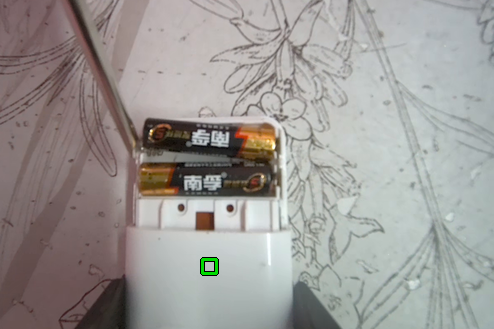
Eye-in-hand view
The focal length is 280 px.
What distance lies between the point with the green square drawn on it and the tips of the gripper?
1.8 cm
